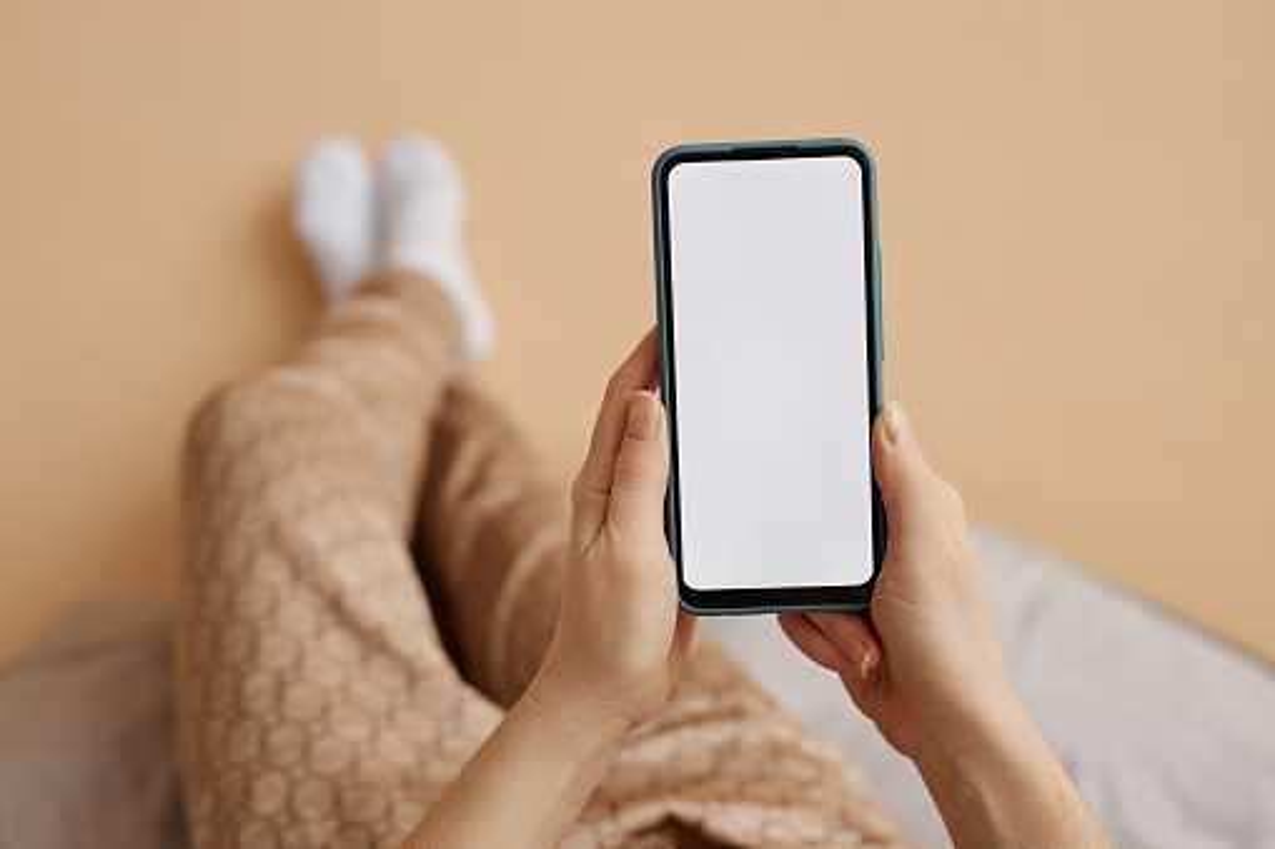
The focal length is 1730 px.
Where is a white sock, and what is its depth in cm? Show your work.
Pixel: (432, 229)
Edges: (397, 138), (482, 356)
Size in the image = √((482 − 397)² + (356 − 138)²) = 234 px
Physical size ≈ 16.4 cm
Distance = focal length × physical size / size in the image = 1730 × 16.4 / 234 = 121.2 cm
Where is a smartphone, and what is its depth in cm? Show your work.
Pixel: (770, 374)
Edges: (765, 144), (775, 609)
Size in the image = √((775 − 765)² + (609 − 144)²) = 465 px
Physical size ≈ 17.6 cm
Distance = focal length × physical size / size in the image = 1730 × 17.6 / 465 = 65.5 cm
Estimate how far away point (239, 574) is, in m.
0.851
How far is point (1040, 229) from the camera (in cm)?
122.2
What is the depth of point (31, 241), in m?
1.239
